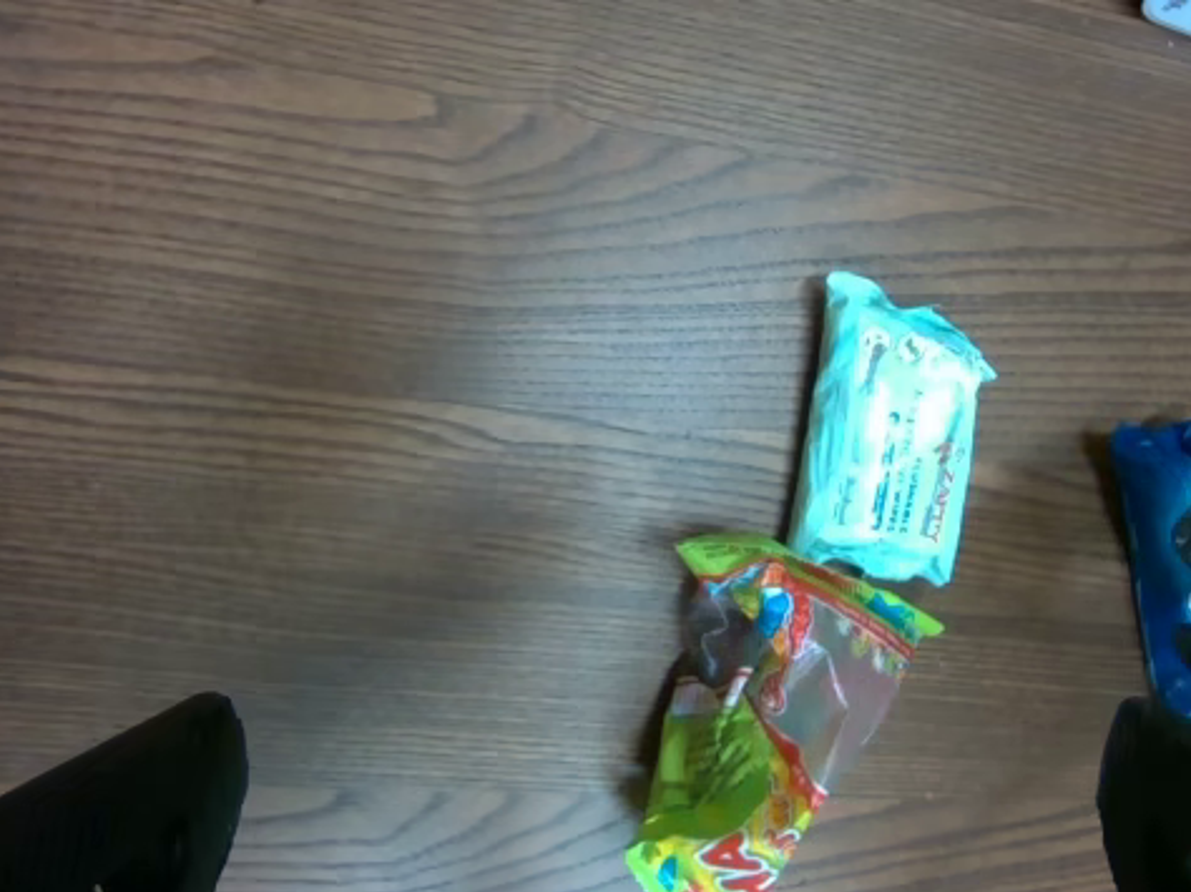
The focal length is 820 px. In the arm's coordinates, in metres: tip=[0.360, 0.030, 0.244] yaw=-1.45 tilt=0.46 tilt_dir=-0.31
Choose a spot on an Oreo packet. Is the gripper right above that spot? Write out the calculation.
Oreo packet: at (1174, 461)
Spot straight below the gripper: (535, 511)
Gap right in the picture: about 0.284 m
Gap up in the picture: about 0.023 m
Picture right, in the arm's axes = (cos(yaw), sin(yaw)) = (cos(-1.45), sin(-1.45)) = (0.121, -0.993)
Picture up, in the arm's axes = (-sin(yaw), cos(yaw)) = (0.993, 0.121)
Move = gap right * picture right + gap up * picture up = 0.284 * (0.121, -0.993) + 0.023 * (0.993, 0.121) = (0.057, -0.279) m
Goal = tip + move = (0.360, 0.030) + (0.057, -0.279) = (0.417, -0.249) m
Distance to move = sqrt(0.057^2 + (-0.279)^2) = 0.285 m
Lined up (within 0.02 m)? 0.285 >= 0.02, so no
